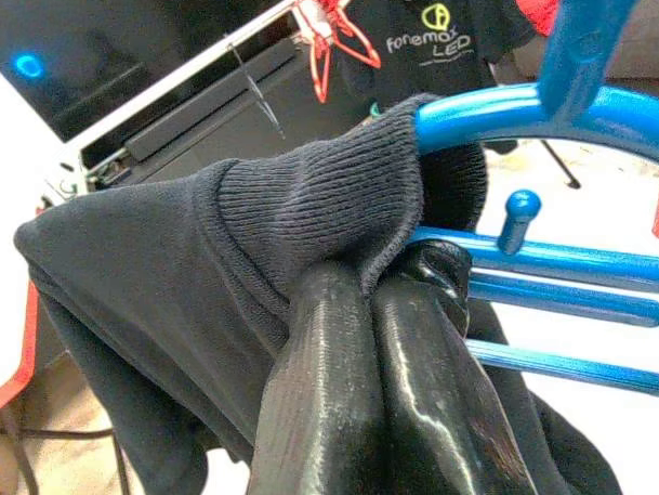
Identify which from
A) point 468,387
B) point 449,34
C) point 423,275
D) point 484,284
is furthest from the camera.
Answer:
point 449,34

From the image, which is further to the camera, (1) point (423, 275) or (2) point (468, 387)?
(1) point (423, 275)

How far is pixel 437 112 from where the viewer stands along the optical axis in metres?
0.07

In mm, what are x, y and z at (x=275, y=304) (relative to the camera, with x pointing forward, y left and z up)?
(105, 13, -14)

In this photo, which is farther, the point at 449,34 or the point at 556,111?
the point at 449,34

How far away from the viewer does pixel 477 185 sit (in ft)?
0.31

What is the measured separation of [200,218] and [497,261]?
71 mm

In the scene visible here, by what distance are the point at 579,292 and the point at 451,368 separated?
6.8cm

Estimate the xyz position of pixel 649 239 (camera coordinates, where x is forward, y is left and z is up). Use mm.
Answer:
(999, -737, 17)

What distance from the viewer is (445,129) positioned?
7.5cm

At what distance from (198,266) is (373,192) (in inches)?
2.58

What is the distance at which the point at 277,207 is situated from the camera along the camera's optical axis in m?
0.09

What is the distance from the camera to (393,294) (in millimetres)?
76

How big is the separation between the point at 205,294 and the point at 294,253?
5.0 cm

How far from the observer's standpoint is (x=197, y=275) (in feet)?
0.41

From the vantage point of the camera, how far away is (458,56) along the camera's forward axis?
1070 mm

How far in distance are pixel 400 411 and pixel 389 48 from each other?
3.810 ft

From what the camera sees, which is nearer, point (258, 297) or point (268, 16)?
point (258, 297)

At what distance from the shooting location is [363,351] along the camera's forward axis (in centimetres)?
6.3

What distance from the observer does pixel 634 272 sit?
8.9cm

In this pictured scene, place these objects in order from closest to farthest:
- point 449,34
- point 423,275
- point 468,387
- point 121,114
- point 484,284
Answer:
point 468,387 < point 423,275 < point 484,284 < point 121,114 < point 449,34

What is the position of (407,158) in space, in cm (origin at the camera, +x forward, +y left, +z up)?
(7.5, -1.3, 1.5)

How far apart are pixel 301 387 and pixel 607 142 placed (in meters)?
0.06
